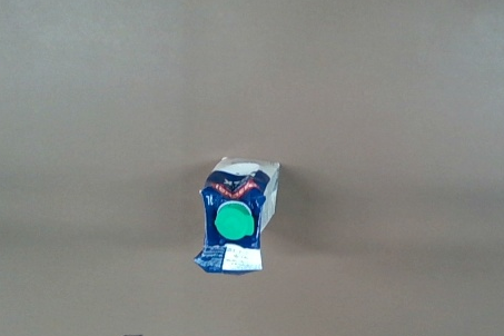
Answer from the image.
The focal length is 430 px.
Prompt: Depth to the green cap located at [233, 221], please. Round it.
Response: The depth is 0.38 m.

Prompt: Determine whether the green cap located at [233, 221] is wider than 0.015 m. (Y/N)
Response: Y

